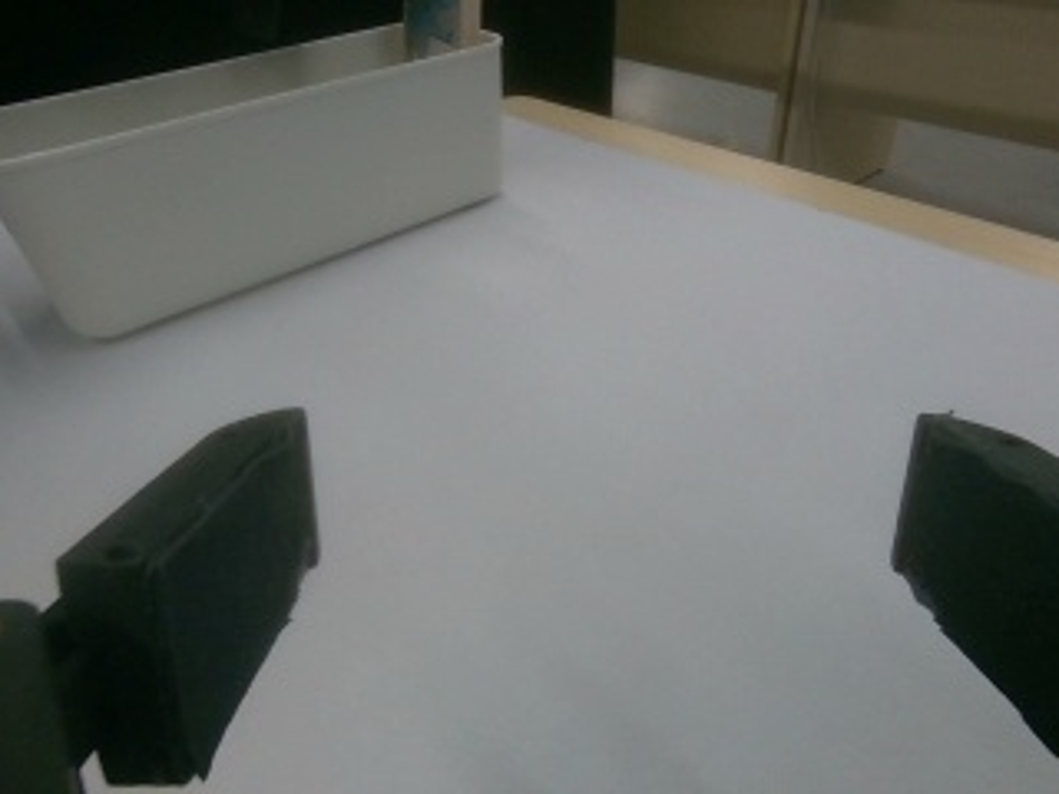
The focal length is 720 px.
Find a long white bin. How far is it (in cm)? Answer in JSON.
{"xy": [180, 183], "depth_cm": 34.0}
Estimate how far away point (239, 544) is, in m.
0.074
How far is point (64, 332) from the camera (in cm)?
36.7
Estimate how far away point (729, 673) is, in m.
0.203
